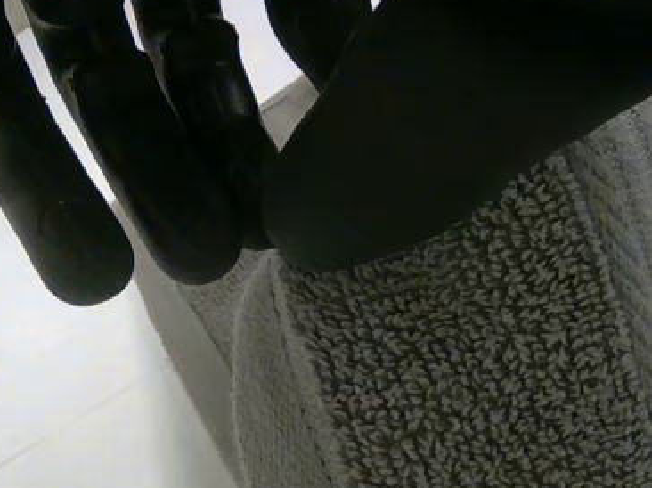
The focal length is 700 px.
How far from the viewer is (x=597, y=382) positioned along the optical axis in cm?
14.2

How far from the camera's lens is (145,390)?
259 millimetres

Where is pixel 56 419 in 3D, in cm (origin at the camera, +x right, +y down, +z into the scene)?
(-10.9, 7.1, 27.1)

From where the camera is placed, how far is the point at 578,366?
0.141 meters

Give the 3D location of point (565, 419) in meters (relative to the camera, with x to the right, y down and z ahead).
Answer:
(0.049, 0.036, 0.144)

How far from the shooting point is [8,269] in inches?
14.48

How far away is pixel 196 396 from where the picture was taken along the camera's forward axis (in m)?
0.244

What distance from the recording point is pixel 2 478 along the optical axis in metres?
0.262

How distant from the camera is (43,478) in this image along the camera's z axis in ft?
0.827

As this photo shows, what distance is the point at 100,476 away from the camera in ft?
0.789

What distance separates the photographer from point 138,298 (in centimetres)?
29.9
